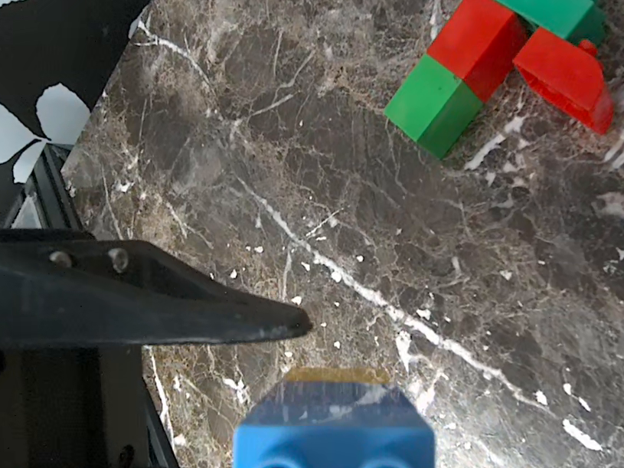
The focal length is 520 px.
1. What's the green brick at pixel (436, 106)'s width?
4.3cm.
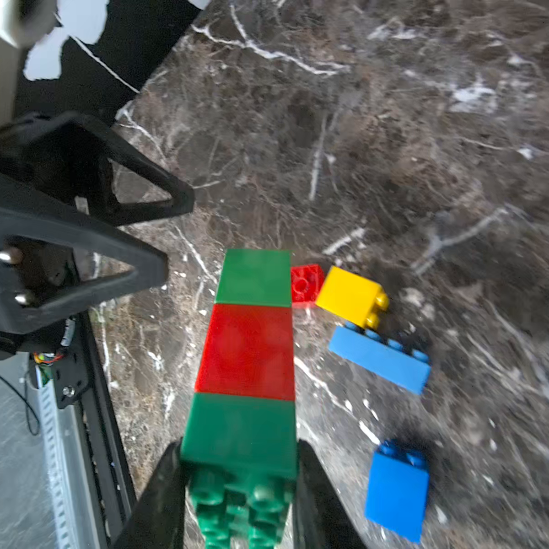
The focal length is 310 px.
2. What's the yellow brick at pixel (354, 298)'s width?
3.2cm.
